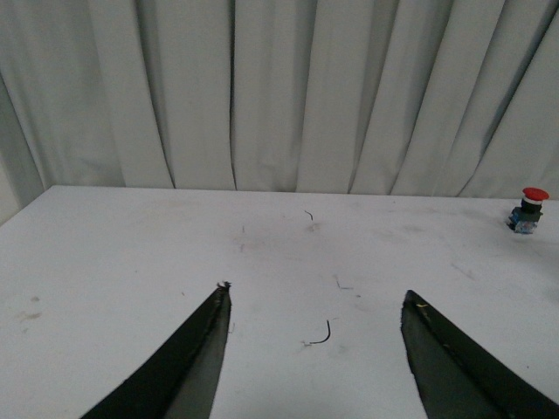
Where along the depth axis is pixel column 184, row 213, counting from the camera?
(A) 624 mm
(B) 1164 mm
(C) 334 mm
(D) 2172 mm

A

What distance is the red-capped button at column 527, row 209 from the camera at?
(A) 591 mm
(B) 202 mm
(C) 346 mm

A

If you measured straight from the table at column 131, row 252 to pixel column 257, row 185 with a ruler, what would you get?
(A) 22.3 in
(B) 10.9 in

B

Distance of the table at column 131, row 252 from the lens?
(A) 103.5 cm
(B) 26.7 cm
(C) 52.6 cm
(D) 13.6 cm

C

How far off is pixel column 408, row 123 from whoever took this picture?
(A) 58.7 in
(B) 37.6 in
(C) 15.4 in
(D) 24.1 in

D

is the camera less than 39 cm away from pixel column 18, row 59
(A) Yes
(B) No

B

